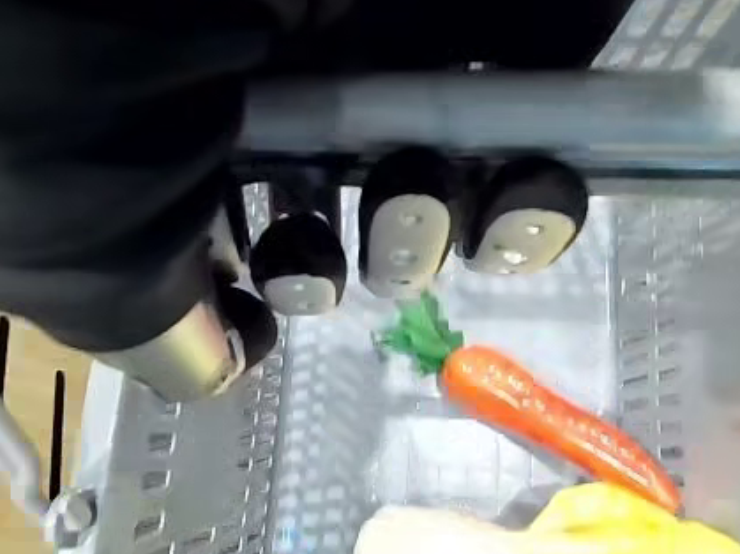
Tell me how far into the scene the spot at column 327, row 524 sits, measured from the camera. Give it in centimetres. Estimated at 31.2 centimetres.
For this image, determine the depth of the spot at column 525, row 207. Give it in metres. 0.087 metres or so.
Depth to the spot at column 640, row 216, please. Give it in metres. That's 0.304 metres.
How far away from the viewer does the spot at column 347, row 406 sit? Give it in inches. About 13.5 inches from the camera.
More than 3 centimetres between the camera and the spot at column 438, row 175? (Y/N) Y
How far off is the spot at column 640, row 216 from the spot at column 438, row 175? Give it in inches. Around 10.0 inches.
